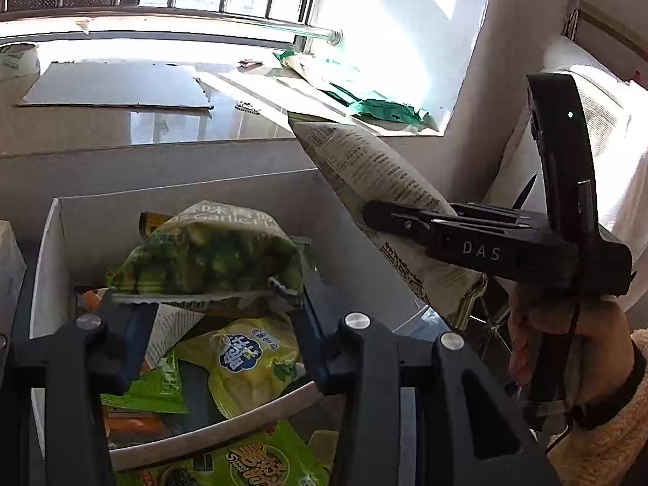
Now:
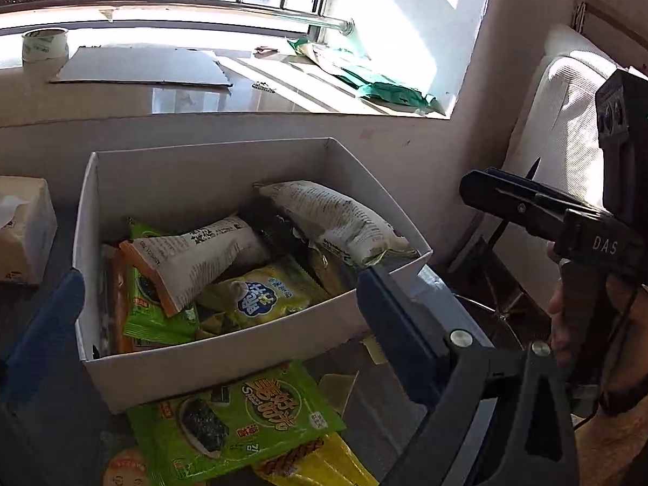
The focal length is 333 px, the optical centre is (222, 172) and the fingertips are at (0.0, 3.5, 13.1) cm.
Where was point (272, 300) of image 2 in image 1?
[257, 354]
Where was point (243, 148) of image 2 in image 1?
[221, 187]
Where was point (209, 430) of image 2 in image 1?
out of view
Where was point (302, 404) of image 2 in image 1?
[291, 469]
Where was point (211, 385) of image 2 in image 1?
[193, 451]
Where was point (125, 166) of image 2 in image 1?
[91, 211]
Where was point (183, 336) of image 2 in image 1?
[160, 402]
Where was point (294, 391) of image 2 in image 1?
[282, 455]
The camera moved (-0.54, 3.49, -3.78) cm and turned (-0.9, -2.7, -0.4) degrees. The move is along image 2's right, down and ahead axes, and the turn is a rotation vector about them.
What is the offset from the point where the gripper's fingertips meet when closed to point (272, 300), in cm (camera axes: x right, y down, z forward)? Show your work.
Same point in image 1: (257, 354)
Lens distortion: too large to triangulate
Depth by eye ≈ 27.9 cm
Right of the camera ≈ 4.4 cm
Down from the camera ≈ 11.5 cm
From the fingertips = (right, down, depth) − fingertips = (4.4, 11.5, 27.9) − (0.0, 3.5, 13.1) = (4.4, 8.0, 14.8) cm
If I closed now, would that point be between the fingertips? no
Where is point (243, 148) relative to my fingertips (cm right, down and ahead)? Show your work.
Same point in image 1: (221, 187)
Lens distortion: small
With the camera's turn undone = (221, 187) rotated by (0.9, 2.7, 0.4) degrees = (237, 182)
Shift in y = 182 − 148 = 34 px
Pixels from centre = 182 − 172 = 10 px
Depth = (focal length × move down − pixels from centre × move ahead) ÷ shift = (333 × 3.49 − 10 × (-3.78)) ÷ 34 = (1162.17 − (-37.8)) ÷ 34 = 1199.97 ÷ 34 = 35.3 cm
Right of the camera = (x − centre x) × depth ÷ focal length = (243 − 222) × 35.3 ÷ 333 = 2.2 cm
Down from the camera = (y − centre y) × depth ÷ focal length = (148 − 172) × 35.3 ÷ 333 = -2.5 cm
From the fingertips = (right, down, depth) − fingertips = (2.2, -2.5, 35.3) − (0.0, 3.5, 13.1) = (2.2, -6.0, 22.2) cm
If I closed now, would that point be between the fingertips? no
